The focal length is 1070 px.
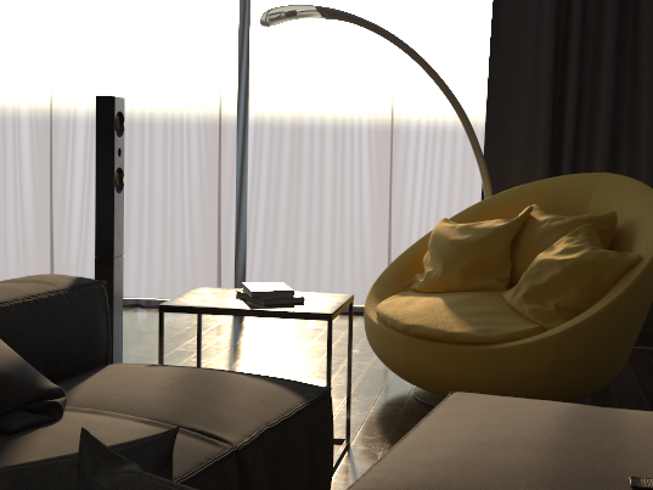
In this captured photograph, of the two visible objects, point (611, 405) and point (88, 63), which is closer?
point (611, 405)

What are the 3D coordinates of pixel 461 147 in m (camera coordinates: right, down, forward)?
(0.85, -0.61, 6.72)

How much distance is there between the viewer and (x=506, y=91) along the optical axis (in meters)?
6.31

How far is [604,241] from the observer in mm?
4674

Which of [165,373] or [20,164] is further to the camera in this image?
[20,164]

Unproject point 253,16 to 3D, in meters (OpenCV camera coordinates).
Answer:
(-0.45, -1.43, 6.68)

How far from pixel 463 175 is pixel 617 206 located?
6.67ft

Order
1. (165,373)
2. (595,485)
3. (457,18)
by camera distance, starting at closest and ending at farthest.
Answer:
1. (595,485)
2. (165,373)
3. (457,18)

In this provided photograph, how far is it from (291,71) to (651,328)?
2749 millimetres

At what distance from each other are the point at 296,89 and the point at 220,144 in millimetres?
594

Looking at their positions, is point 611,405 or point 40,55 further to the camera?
point 40,55

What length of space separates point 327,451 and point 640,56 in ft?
12.9

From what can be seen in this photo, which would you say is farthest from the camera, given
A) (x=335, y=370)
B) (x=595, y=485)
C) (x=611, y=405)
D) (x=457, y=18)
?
(x=457, y=18)

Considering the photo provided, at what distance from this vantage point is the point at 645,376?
17.2 ft

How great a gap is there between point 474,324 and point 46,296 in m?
1.81

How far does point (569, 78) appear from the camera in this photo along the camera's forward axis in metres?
6.24

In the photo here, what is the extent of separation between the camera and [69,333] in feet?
10.8

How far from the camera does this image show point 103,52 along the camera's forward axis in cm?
688

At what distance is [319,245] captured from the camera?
6812mm

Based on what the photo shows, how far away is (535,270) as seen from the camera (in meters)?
4.44

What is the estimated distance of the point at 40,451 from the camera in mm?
2372

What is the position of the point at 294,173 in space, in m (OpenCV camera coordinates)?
(-0.20, -0.46, 6.82)

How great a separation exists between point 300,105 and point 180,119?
786 millimetres
